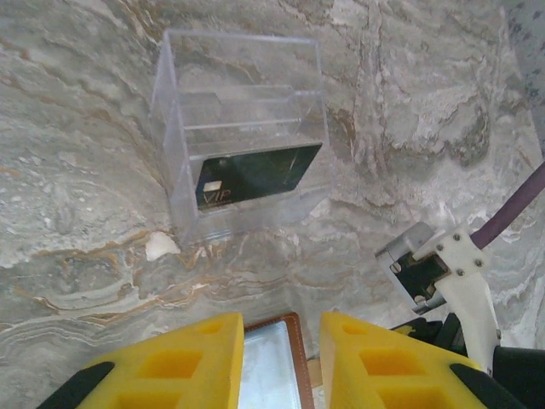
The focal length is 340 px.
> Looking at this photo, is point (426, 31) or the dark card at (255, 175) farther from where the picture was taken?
point (426, 31)
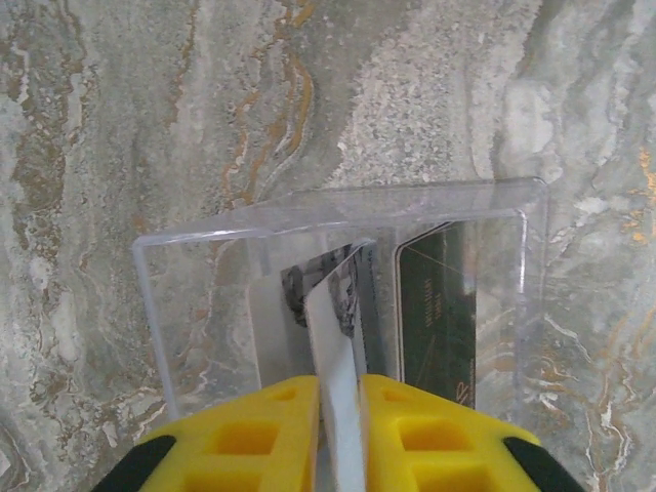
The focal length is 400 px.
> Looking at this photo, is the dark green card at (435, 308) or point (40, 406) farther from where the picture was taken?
point (40, 406)
